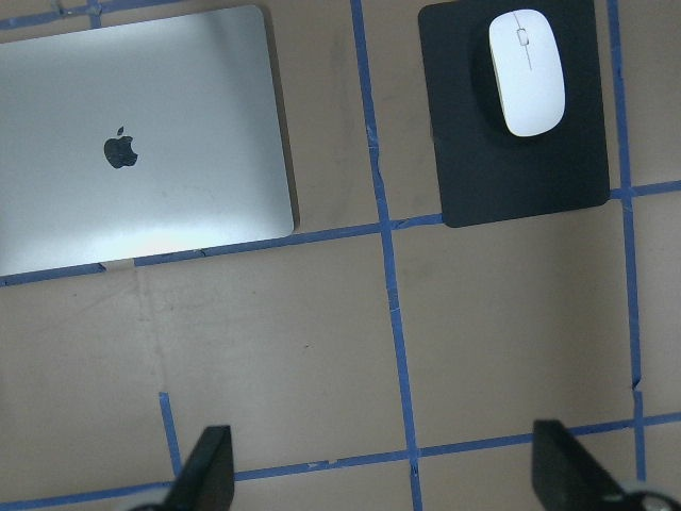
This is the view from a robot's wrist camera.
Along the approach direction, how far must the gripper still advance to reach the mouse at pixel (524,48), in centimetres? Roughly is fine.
Roughly 31 cm.
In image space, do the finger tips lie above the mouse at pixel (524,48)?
No.
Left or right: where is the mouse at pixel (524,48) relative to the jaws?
That's right.
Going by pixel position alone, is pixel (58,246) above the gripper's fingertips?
Yes.
